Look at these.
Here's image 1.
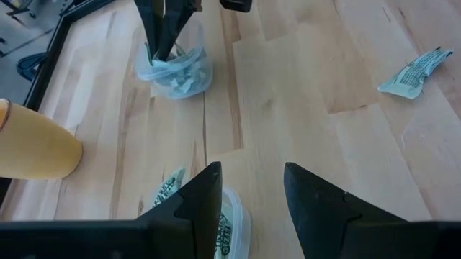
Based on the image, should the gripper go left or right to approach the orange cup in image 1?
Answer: left
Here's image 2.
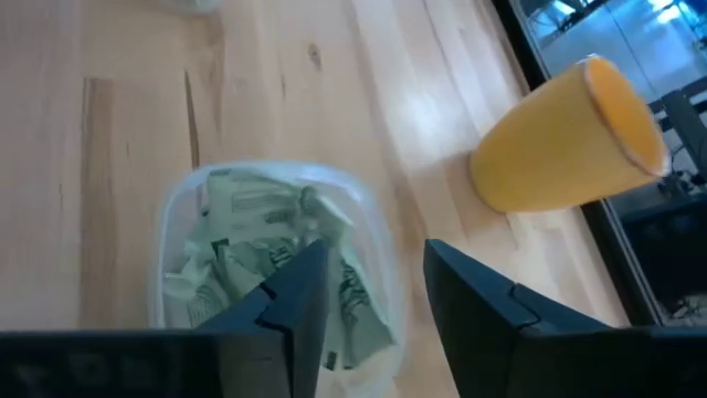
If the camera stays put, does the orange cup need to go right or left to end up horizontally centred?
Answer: left
